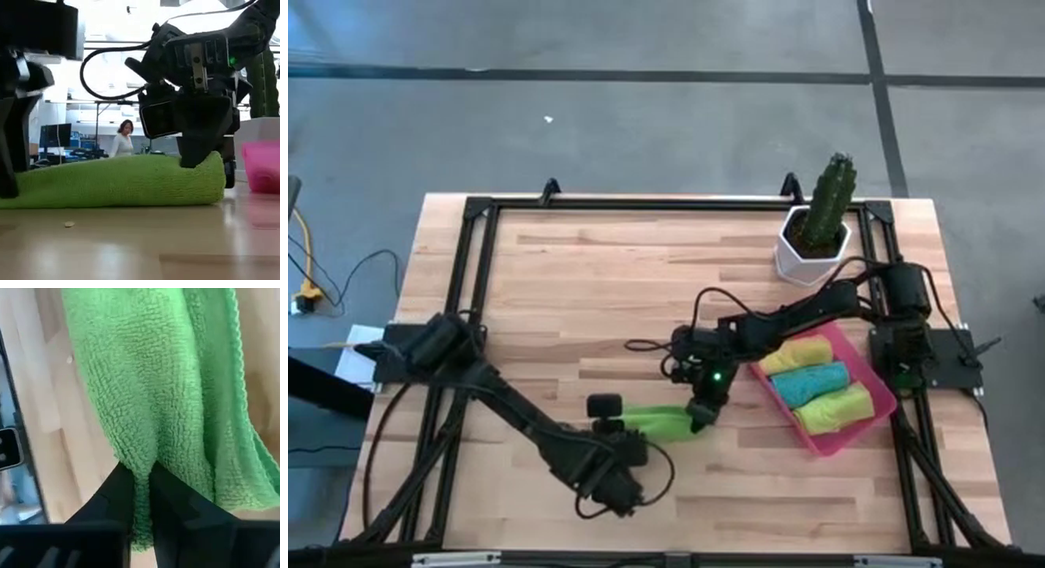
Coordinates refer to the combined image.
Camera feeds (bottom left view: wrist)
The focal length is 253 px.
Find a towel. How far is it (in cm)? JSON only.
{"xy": [159, 389], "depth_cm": 10.2}
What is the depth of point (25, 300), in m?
0.229
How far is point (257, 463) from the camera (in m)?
0.088
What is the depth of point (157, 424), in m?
0.102
